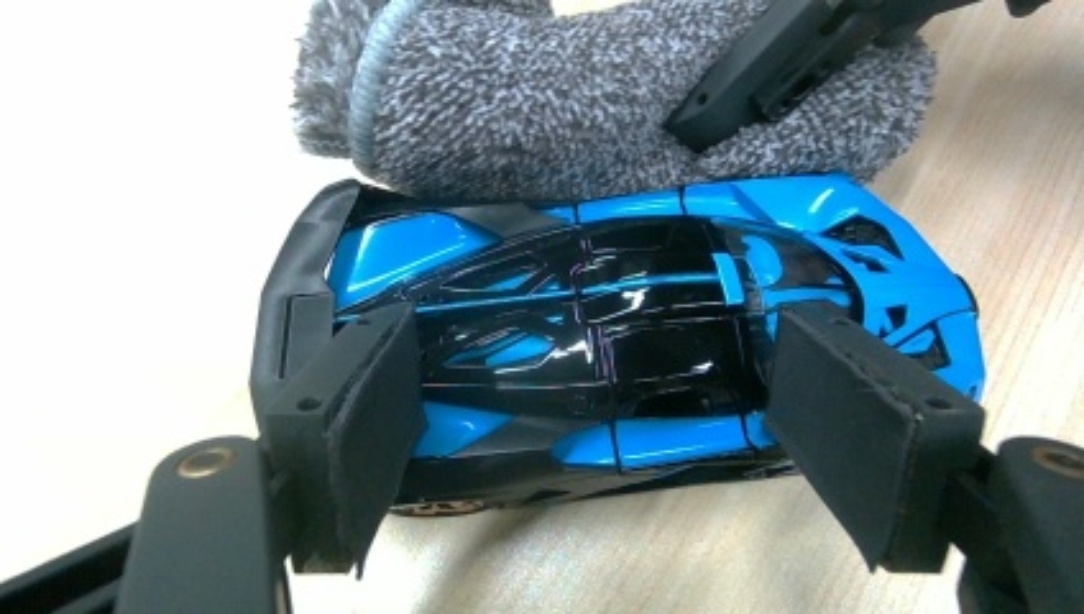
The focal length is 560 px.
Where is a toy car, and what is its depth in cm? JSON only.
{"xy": [599, 303], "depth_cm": 11.3}
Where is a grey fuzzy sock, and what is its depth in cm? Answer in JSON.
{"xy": [479, 98], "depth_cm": 11.5}
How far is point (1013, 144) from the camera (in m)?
0.170
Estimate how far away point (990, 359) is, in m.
0.136
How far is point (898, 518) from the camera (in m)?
0.066
